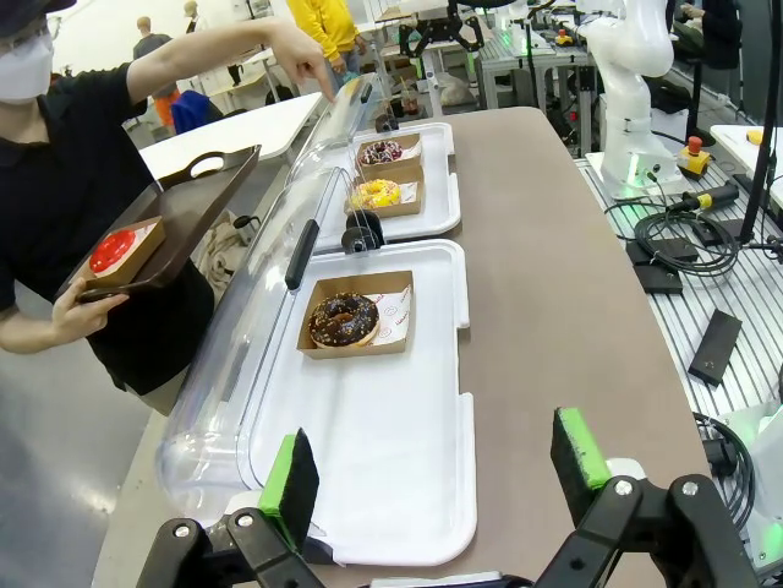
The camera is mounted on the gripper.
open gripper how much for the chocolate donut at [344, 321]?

For the chocolate donut at [344, 321], the width is 9.1 centimetres.

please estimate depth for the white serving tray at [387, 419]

The depth of the white serving tray at [387, 419] is 47.8 centimetres.

